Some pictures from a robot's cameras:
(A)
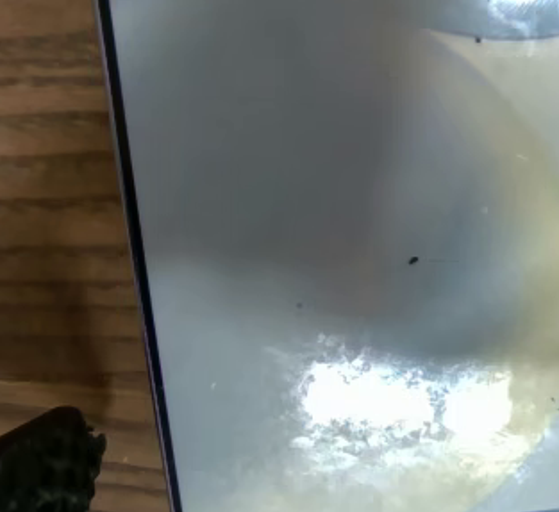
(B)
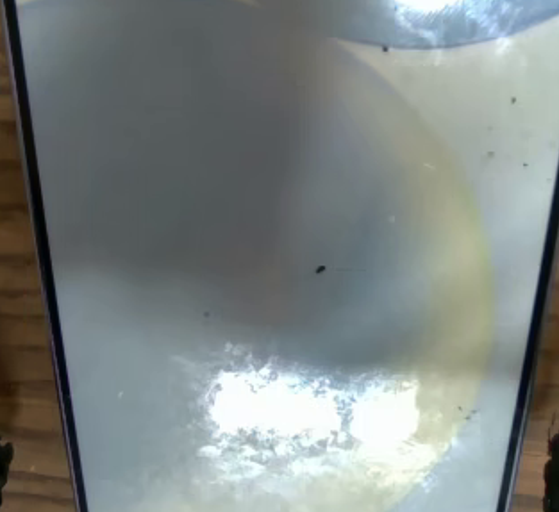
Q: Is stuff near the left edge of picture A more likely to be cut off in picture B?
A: yes
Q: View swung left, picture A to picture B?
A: no
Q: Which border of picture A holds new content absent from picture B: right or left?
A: left
